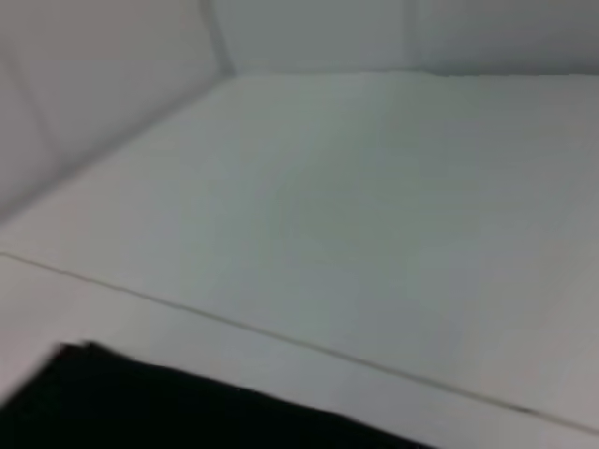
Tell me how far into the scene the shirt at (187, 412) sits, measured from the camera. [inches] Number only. 16.1
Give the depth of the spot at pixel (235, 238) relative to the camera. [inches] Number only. 23.3
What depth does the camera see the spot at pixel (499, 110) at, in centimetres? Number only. 71.4
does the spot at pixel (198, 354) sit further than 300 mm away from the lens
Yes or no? yes
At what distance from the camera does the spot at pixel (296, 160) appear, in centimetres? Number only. 71.3
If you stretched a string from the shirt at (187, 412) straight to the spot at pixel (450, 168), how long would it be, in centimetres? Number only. 37.7
